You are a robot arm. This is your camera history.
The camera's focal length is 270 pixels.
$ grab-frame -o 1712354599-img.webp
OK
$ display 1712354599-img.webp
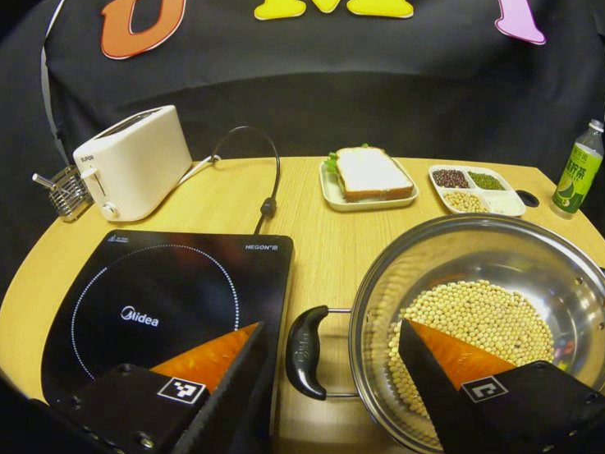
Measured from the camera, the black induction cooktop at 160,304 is 203mm away.
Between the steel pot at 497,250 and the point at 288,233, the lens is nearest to the steel pot at 497,250.
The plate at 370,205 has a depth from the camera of 352mm.
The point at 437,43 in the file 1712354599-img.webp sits 377mm from the camera.
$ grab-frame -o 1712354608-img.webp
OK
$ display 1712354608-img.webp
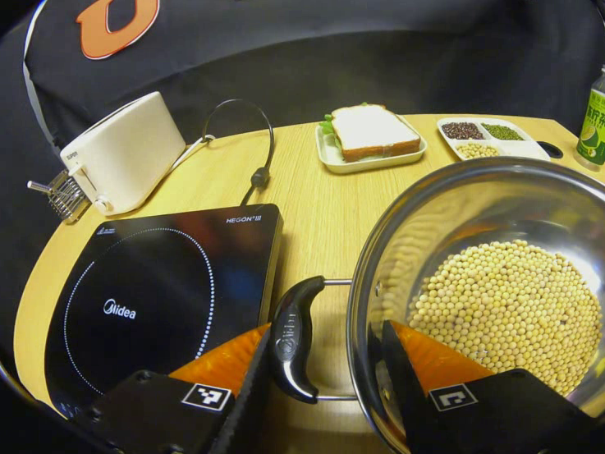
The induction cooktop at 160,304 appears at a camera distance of 170mm.
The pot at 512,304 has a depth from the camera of 141mm.
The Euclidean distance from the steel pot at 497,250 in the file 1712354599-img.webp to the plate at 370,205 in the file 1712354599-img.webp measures 185mm.
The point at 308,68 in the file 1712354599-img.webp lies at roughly 466mm from the camera.
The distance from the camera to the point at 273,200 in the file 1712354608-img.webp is 305mm.
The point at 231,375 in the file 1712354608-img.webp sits 93mm from the camera.
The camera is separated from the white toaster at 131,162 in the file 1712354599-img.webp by 330mm.
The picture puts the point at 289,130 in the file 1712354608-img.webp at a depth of 451mm.
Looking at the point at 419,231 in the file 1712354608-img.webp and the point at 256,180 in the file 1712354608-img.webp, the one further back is the point at 256,180 in the file 1712354608-img.webp.
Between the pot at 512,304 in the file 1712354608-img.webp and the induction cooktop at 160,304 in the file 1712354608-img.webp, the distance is 263mm.
